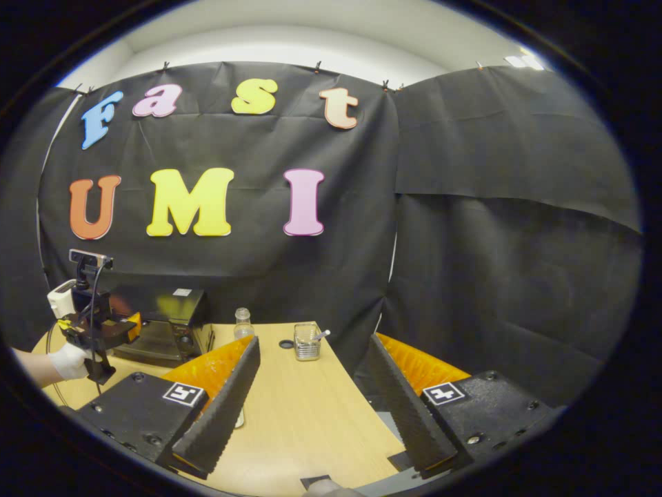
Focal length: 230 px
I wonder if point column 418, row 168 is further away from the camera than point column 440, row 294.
Yes.

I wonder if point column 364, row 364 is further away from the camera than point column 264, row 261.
Yes.

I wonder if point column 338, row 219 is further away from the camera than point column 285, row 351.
Yes.

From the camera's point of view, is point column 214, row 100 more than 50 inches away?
No.

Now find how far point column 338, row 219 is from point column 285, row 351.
25.7 inches.

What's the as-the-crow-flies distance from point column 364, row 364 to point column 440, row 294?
27.4 inches.

